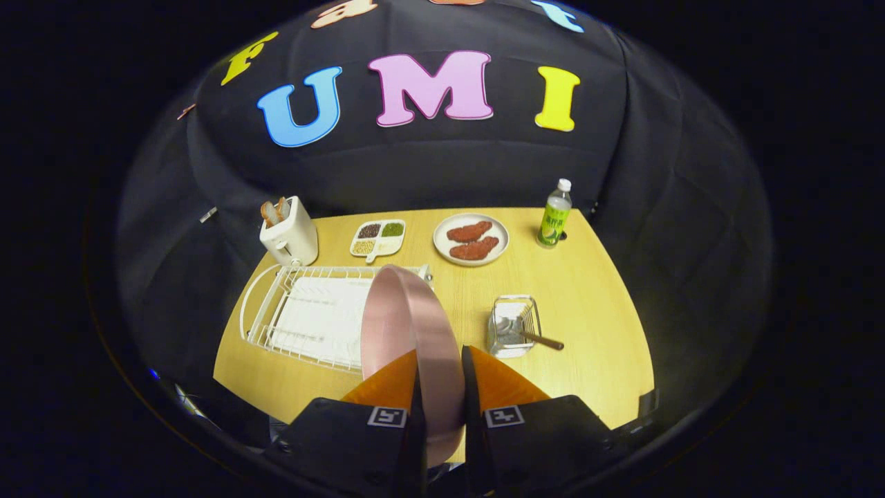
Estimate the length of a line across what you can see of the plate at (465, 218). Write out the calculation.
Physical size: about 20.5 cm
Edge pixels: (433, 240), (508, 240)
Size in the image = 508 - 433 = 75 px
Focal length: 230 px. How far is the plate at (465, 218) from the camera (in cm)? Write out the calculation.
Depth = focal length * physical size / size in the image = 230 * 20.5 / 75 = 62.9 cm
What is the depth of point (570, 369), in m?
0.345
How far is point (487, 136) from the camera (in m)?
0.631
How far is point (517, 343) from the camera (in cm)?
37.9
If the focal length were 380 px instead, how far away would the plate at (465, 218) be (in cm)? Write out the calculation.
Depth = focal length * physical size / size in the image = 380 * 20.5 / 75 = 103.9 cm
